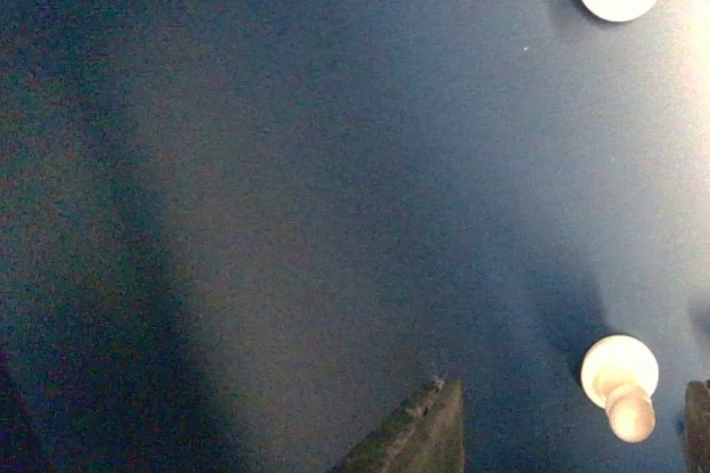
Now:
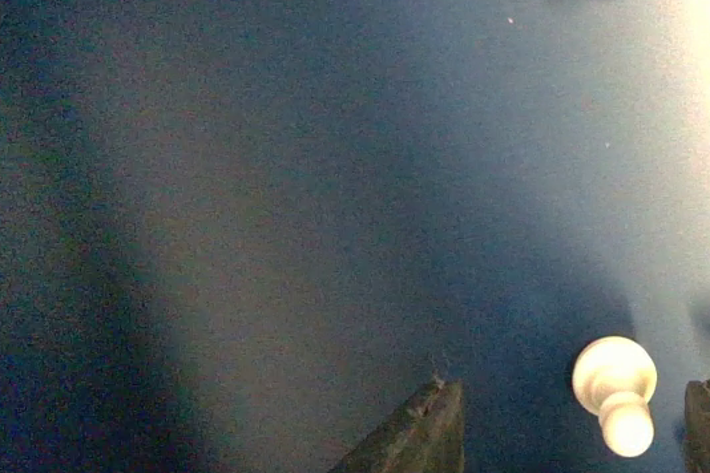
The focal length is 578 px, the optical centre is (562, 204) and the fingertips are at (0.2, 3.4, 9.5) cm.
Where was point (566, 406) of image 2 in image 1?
[571, 401]
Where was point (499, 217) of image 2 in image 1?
[506, 225]
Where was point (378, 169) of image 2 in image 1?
[389, 181]
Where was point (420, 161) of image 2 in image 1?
[431, 174]
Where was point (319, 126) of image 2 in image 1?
[334, 137]
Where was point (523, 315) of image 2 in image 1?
[525, 316]
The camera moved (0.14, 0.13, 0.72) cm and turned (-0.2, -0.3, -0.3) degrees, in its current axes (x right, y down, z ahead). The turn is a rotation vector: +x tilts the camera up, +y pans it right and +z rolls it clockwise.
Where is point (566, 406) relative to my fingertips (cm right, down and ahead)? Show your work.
Match in image 1: (571, 401)
Lens distortion: small
Without the rotation = (571, 401) rotated by (0.2, 0.3, 0.3) degrees = (573, 399)
Parallax in x = 573 - 566 = 7 px, too small to triangulate
Depth: about 11.3 cm
Right of the camera = (x - centre x) * depth / focal length = (566 - 562) * 11.3 / 578 = 0.1 cm
Down from the camera = (y - centre y) * depth / focal length = (406 - 204) * 11.3 / 578 = 3.9 cm
From the fingertips = (right, down, depth) - fingertips = (0.1, 3.9, 11.3) - (0.2, 3.4, 9.5) = (-0.1, 0.5, 1.8) cm
Between the fingers? maybe
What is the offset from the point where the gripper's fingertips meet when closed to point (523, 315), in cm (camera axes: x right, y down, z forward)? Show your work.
Match in image 1: (525, 316)
Lens distortion: small
Without the rotation = (525, 316) rotated by (0.2, 0.3, 0.3) degrees = (527, 314)
Parallax in x = 527 - 523 = 4 px, too small to triangulate
Depth: about 10.9 cm
Right of the camera = (x - centre x) * depth / focal length = (523 - 562) * 10.9 / 578 = -0.7 cm
Down from the camera = (y - centre y) * depth / focal length = (315 - 204) * 10.9 / 578 = 2.1 cm
From the fingertips = (right, down, depth) - fingertips = (-0.7, 2.1, 10.9) - (0.2, 3.4, 9.5) = (-0.9, -1.3, 1.4) cm
Between the fingers? no
